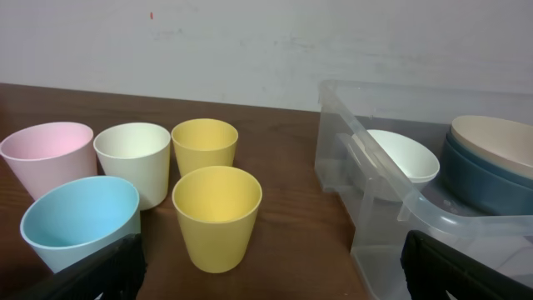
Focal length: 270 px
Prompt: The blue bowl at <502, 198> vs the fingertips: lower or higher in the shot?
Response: Higher

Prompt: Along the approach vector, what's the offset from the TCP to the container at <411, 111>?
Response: 31.6 centimeters

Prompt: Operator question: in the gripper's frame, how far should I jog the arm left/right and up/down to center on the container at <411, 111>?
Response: Right: 21.4 centimeters, down: 5.2 centimeters

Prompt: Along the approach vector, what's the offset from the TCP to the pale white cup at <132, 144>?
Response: 22.3 centimeters

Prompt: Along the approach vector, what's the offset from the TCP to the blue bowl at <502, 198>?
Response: 20.4 centimeters

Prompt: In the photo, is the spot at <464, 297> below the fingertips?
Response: Yes

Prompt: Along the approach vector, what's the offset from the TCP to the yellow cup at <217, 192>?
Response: 15.5 centimeters

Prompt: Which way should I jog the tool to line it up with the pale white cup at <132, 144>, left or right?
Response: Left

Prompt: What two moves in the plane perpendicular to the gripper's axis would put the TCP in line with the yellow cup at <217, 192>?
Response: Left: 5.1 centimeters, down: 8.6 centimeters

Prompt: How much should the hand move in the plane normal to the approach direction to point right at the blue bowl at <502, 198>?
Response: Right: 29.3 centimeters, down: 12.9 centimeters

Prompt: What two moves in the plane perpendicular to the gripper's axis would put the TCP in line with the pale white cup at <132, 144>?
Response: Left: 16.4 centimeters, down: 6.4 centimeters

